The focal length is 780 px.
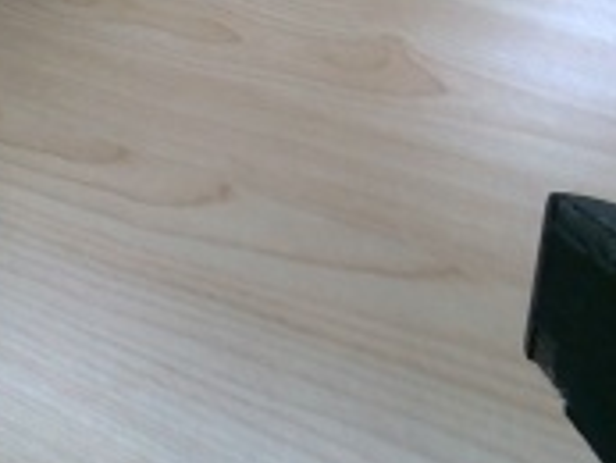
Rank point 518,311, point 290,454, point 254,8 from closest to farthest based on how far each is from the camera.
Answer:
point 290,454, point 518,311, point 254,8

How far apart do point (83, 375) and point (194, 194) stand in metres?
0.060

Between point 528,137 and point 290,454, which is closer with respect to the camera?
point 290,454

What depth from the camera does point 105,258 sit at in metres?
0.202

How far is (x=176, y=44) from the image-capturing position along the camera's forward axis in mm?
247

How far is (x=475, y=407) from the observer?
19.1cm

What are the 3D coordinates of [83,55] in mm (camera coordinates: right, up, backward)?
(-73, 57, -241)

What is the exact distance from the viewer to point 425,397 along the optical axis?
19.1cm

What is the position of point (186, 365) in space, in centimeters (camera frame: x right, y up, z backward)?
(-3.0, -3.3, -18.9)

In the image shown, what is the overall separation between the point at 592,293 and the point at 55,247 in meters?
0.151

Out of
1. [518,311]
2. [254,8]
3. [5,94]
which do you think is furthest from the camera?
[254,8]

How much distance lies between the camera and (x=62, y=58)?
0.788 feet

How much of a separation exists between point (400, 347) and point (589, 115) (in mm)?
99

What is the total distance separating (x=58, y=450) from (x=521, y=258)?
0.416ft

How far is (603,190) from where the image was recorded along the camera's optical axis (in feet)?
0.749

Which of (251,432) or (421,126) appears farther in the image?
(421,126)

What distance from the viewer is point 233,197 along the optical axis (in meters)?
0.217

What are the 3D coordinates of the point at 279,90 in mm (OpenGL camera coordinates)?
(-9, 44, -239)

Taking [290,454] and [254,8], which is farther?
[254,8]

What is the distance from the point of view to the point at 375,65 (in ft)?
0.813

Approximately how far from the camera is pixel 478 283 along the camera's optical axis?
209 mm

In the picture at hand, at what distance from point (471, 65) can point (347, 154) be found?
55 millimetres

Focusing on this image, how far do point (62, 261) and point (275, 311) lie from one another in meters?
0.058
